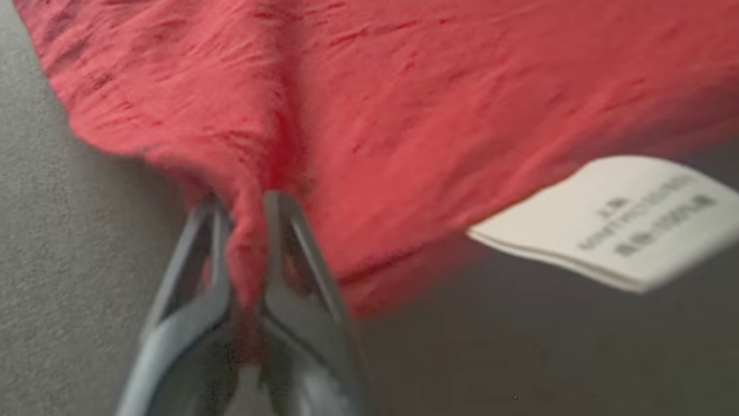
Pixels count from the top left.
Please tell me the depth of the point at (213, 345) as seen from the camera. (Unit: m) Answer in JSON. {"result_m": 0.078}
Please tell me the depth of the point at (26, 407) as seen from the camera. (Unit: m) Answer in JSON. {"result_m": 0.162}
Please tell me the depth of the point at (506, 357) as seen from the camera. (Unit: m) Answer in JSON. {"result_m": 0.171}
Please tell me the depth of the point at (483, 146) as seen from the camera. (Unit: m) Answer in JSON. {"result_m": 0.164}
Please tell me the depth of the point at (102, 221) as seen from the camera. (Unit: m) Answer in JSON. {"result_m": 0.190}
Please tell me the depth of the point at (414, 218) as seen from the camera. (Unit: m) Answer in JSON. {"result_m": 0.153}
